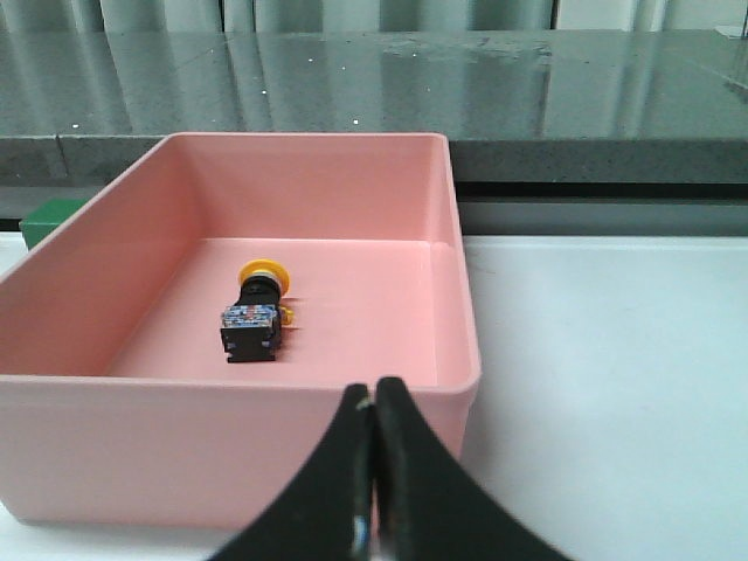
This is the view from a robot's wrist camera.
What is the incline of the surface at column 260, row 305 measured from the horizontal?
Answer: 5°
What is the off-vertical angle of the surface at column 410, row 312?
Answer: 89°
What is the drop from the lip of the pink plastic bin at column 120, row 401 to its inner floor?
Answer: 3.8 in
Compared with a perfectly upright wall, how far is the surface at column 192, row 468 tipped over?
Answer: 4°
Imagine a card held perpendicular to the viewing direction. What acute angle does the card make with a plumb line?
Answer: 32°
